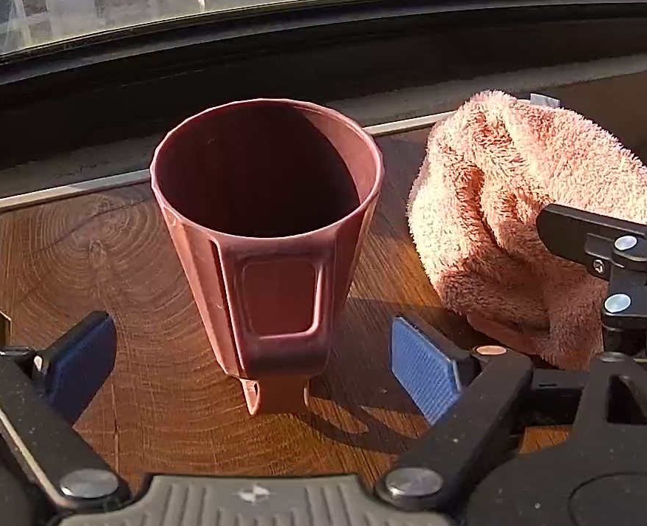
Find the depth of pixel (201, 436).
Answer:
approximately 0.212 meters
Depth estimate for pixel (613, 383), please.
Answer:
approximately 0.087 meters
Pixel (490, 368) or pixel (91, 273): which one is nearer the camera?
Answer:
pixel (490, 368)
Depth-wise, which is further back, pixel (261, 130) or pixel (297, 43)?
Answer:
pixel (297, 43)
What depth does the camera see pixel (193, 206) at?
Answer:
approximately 0.177 meters
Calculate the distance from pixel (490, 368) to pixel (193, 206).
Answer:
approximately 0.115 meters
